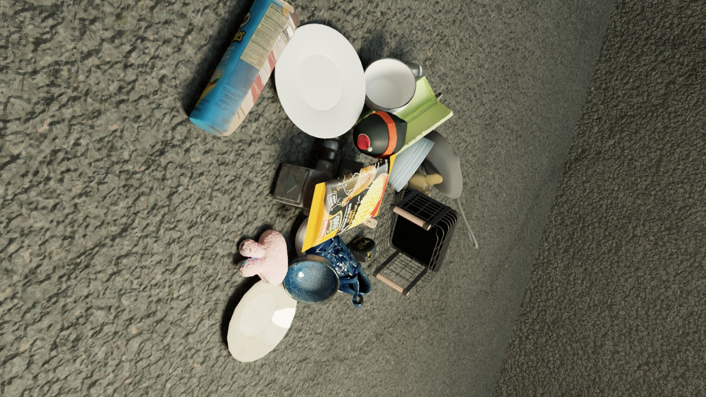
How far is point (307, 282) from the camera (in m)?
1.006
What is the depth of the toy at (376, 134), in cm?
101.6
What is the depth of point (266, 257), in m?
0.938
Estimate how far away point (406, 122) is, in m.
1.084
